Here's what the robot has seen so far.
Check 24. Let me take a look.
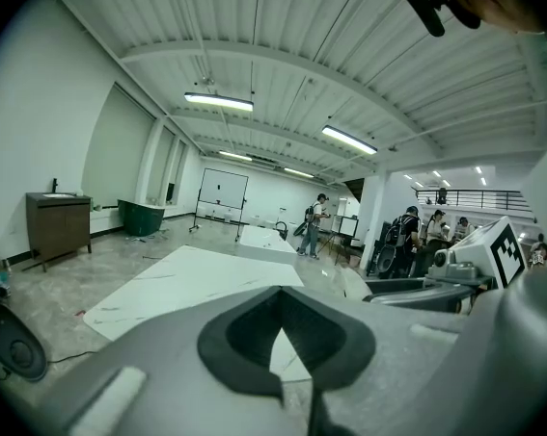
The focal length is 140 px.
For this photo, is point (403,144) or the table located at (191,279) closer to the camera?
table located at (191,279)

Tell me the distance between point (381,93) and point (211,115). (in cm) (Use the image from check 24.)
337

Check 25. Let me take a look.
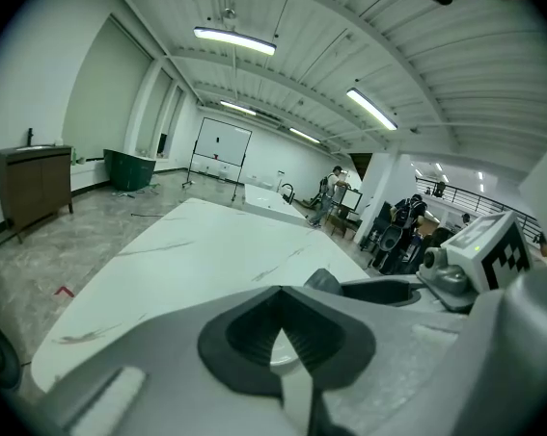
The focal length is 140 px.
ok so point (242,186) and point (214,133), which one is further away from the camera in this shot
point (242,186)

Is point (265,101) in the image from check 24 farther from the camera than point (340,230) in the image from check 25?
No

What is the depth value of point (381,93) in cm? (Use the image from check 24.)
127

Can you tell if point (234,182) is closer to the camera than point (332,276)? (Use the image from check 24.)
No

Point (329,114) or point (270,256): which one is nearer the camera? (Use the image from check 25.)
point (270,256)

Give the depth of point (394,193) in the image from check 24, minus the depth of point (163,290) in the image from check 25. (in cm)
298

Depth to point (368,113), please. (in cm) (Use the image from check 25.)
233

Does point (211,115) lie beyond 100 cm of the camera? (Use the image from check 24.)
Yes

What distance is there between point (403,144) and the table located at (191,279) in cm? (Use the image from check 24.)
379

